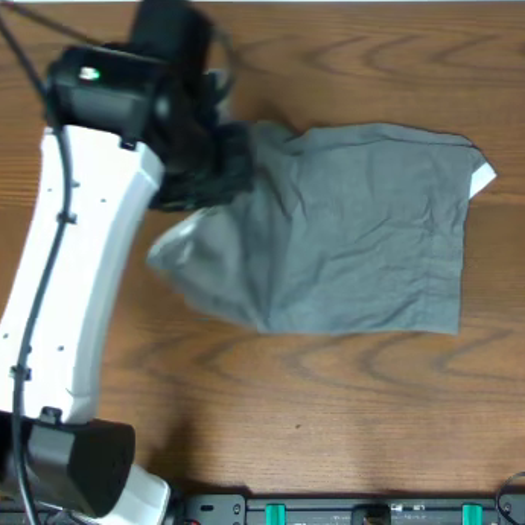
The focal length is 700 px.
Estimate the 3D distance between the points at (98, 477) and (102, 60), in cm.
27.0
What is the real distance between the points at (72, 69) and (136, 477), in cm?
35.3
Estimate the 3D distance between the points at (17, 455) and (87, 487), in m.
0.060
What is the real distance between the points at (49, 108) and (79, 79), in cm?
2.7
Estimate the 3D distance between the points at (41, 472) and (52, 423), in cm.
3.8
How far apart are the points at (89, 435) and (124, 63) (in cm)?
23.7
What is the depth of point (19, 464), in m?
0.451
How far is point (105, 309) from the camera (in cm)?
45.5
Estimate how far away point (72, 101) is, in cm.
44.5
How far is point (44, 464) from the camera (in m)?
0.399
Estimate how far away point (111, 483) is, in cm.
47.3
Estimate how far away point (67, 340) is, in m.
0.414
